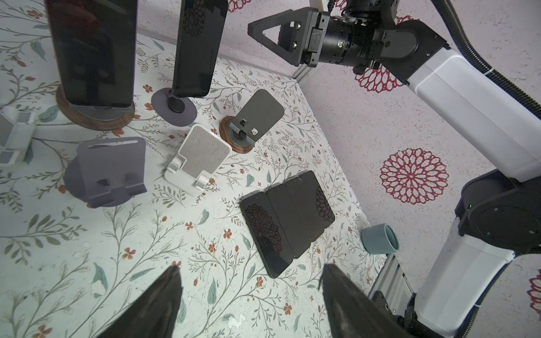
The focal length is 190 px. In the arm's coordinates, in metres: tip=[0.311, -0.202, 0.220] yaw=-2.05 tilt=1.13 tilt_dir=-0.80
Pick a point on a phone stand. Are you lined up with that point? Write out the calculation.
Phone stand: pixel (104, 175)
Where the gripper would land, going straight down: (157, 289)
Offset right in the picture ≈ -0.093 m
Offset up in the picture ≈ 0.098 m
Picture right, in the arm's axes = (cos(yaw), sin(yaw)) = (cos(-2.05), sin(-2.05)) = (-0.461, -0.887)
Picture up, in the arm's axes = (-sin(yaw), cos(yaw)) = (0.887, -0.461)
Move = offset right * picture right + offset up * picture up = -0.093 * (-0.461, -0.887) + 0.098 * (0.887, -0.461) = (0.130, 0.037) m
Target = tip + move = (0.311, -0.202) + (0.130, 0.037) = (0.441, -0.165) m
Length of the move = sqrt(0.130^2 + 0.037^2) = 0.135 m
Lined up (within 0.02 m)? 0.135 >= 0.02, so no
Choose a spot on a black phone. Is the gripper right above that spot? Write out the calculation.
Black phone: pixel (256, 208)
Where the gripper would land, going straight down: (157, 289)
Offset right in the picture ≈ 0.151 m
Offset up in the picture ≈ 0.133 m
Picture right, in the arm's axes = (cos(yaw), sin(yaw)) = (cos(-2.05), sin(-2.05)) = (-0.461, -0.887)
Picture up, in the arm's axes = (-sin(yaw), cos(yaw)) = (0.887, -0.461)
Move = offset right * picture right + offset up * picture up = 0.151 * (-0.461, -0.887) + 0.133 * (0.887, -0.461) = (0.048, -0.195) m
Target = tip + move = (0.311, -0.202) + (0.048, -0.195) = (0.359, -0.397) m
Length of the move = sqrt(0.048^2 + (-0.195)^2) = 0.201 m
Lined up (within 0.02 m)? 0.201 >= 0.02, so no
